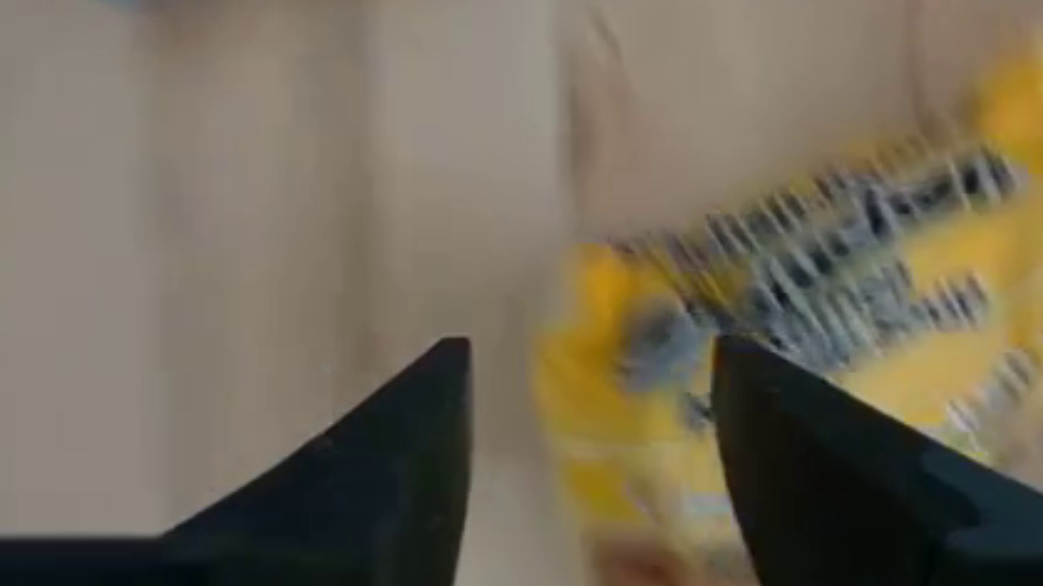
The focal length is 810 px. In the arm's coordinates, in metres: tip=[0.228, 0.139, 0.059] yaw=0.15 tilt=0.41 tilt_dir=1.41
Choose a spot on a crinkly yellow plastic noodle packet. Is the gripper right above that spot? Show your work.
Crinkly yellow plastic noodle packet: pixel (905, 269)
Spot straight below the gripper: (558, 336)
Error right in the picture ≈ 0.063 m
Error up in the picture ≈ 0.012 m
Picture right, in the arm's axes = (cos(yaw), sin(yaw)) = (cos(0.15), sin(0.15)) = (0.989, 0.149)
Picture up, in the arm's axes = (-sin(yaw), cos(yaw)) = (-0.149, 0.989)
Move = error right × picture right + error up × picture up = 0.063 × (0.989, 0.149) + 0.012 × (-0.149, 0.989) = (0.061, 0.021) m
Goal = tip + move = (0.228, 0.139) + (0.061, 0.021) = (0.289, 0.160) m
Length of the move = √(0.061² + 0.021²) = 0.065 m
Lined up (within 0.02 m)? 0.065 ≥ 0.02, so no
